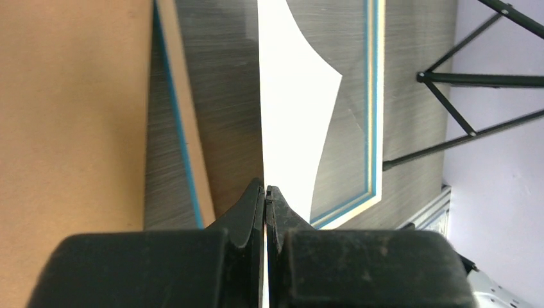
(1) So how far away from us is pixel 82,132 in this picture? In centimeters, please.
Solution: 20.8cm
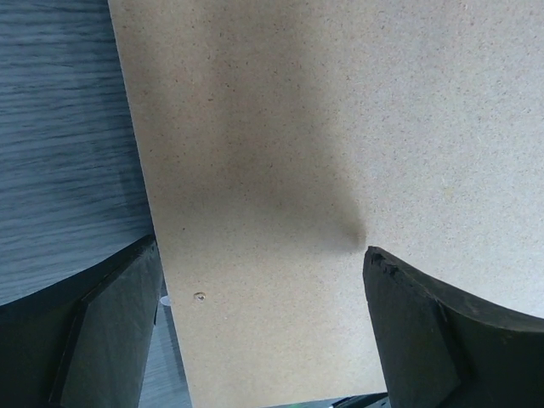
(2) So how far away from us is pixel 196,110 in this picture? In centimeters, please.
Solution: 11.6cm
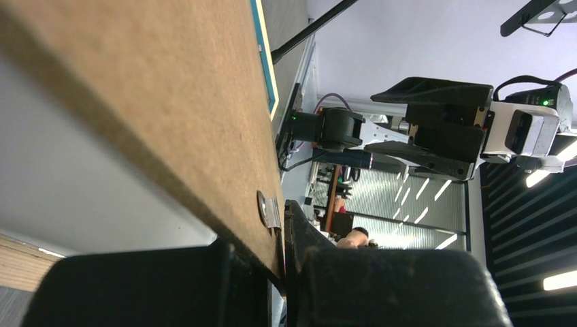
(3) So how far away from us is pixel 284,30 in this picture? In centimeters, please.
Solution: 52.7cm
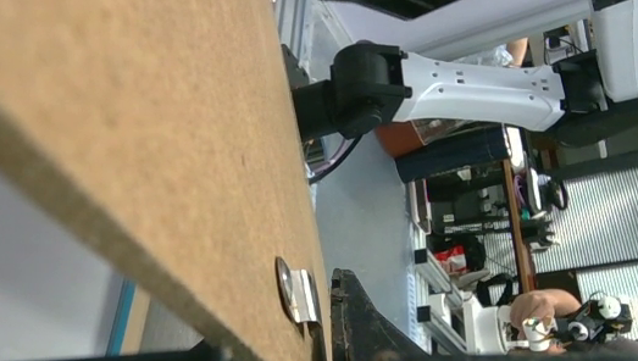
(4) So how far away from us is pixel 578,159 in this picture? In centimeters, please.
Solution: 420.1cm
